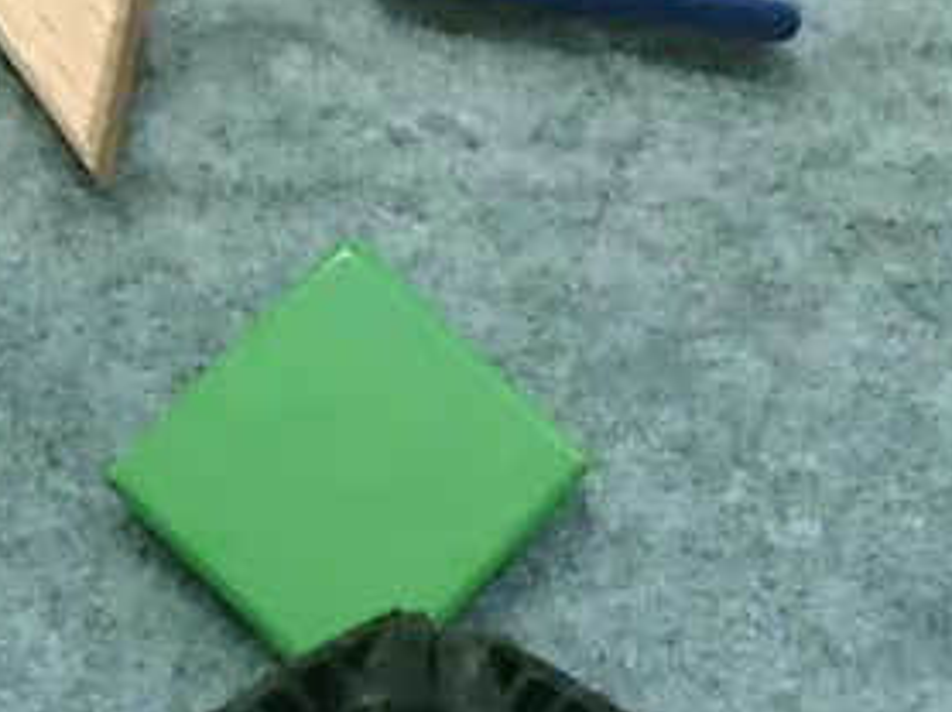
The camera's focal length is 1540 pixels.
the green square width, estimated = 4 centimeters.
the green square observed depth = 16 centimeters.
